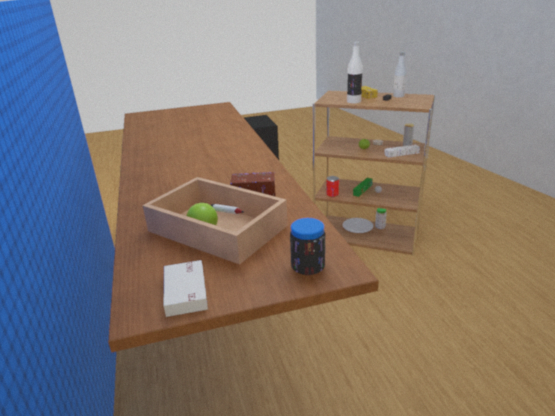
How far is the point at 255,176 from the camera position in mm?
1219

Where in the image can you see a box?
(184,288)

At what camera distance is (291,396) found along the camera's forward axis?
173.6 centimetres

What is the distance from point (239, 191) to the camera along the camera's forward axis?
1.156 m

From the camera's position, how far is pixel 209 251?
1.024 metres

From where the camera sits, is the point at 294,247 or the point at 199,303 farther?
the point at 294,247

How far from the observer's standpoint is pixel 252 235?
1.000 m

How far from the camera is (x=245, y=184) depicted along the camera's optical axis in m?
1.190

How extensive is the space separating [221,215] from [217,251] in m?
0.199

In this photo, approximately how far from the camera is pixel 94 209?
2.081 m

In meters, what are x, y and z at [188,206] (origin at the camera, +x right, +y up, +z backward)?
(-0.249, 0.003, -1.223)

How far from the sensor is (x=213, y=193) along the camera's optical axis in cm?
121.7

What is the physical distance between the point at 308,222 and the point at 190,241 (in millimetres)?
305

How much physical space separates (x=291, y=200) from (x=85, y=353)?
860mm

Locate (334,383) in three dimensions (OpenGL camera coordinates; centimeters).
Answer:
(23.4, -71.9, -178.5)

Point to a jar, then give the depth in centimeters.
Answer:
(307, 246), 89.4 centimeters

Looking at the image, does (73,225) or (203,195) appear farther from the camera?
(73,225)

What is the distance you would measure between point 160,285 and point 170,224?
188mm

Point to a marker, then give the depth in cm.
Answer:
[227, 209], 106.0 cm
